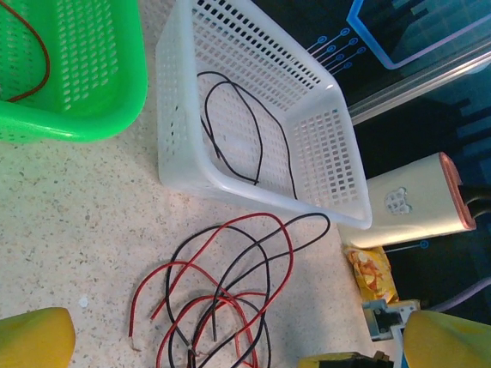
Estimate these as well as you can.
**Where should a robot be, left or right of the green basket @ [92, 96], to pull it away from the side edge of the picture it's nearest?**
right

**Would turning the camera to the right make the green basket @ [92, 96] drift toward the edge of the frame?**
yes

